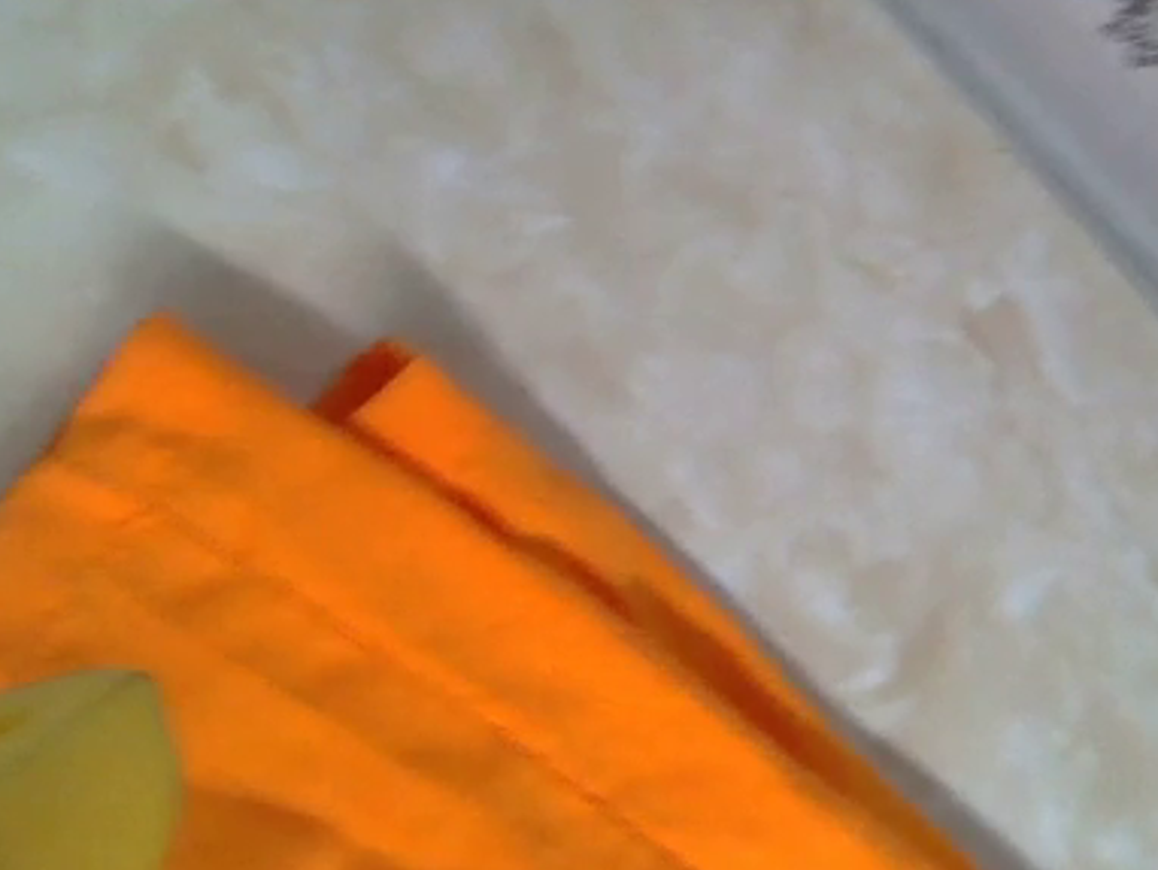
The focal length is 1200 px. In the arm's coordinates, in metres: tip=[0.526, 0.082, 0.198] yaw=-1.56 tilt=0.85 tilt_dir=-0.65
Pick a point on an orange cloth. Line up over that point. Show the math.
Orange cloth: pixel (504, 777)
Going straight down, the gripper lands at: (202, 609)
Gap right in the picture ≈ 0.063 m
Gap up in the picture ≈ -0.036 m
Picture right, in the arm's axes = (cos(yaw), sin(yaw)) = (cos(-1.56), sin(-1.56)) = (0.011, -1.000)
Picture up, in the arm's axes = (-sin(yaw), cos(yaw)) = (1.000, 0.011)
Move = gap right · picture right + gap up · picture up = 0.063 · (0.011, -1.000) + (-0.036) · (1.000, 0.011) = (-0.035, -0.063) m
Goal = tip + move = (0.526, 0.082) + (-0.035, -0.063) = (0.491, 0.019) m
Distance to move = √((-0.035)² + (-0.063)²) = 0.072 m
Lined up before the move (within 0.02 m)? 0.072 ≥ 0.02, so no
